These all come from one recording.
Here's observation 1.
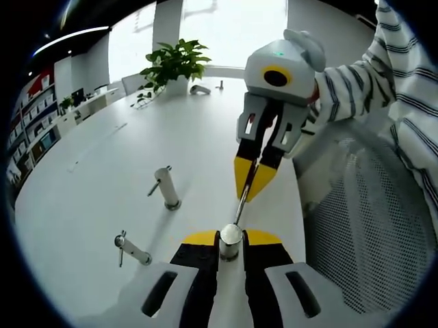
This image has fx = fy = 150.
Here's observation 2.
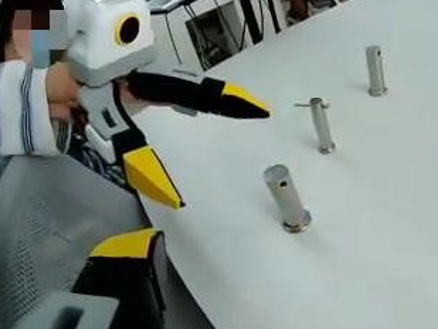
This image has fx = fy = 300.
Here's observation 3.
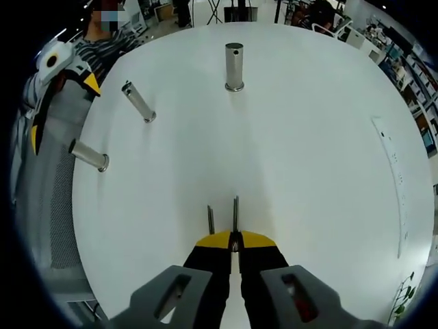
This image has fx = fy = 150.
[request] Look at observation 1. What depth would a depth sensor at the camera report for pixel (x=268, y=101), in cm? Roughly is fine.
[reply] Depth: 15 cm.
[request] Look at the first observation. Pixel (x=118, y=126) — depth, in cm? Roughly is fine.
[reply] It's 42 cm away.
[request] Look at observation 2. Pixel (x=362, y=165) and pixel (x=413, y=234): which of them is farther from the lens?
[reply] pixel (x=362, y=165)
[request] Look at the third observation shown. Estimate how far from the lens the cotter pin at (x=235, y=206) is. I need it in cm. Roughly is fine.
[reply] I'd say 13 cm.
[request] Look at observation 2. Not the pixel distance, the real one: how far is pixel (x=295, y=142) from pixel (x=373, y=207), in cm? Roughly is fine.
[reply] They're about 13 cm apart.
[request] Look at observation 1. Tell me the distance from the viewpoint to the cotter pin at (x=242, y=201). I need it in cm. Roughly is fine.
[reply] It's roughly 16 cm from the lens.
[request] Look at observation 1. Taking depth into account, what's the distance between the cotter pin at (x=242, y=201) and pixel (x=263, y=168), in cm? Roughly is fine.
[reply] Just about 4 cm.
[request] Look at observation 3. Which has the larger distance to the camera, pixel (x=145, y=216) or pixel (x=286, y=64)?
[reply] Pixel (x=286, y=64) is further away.
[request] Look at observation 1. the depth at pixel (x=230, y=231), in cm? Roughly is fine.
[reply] Maybe 12 cm.
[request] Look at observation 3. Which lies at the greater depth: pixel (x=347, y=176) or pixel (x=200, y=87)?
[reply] Pixel (x=200, y=87) lies farther out.
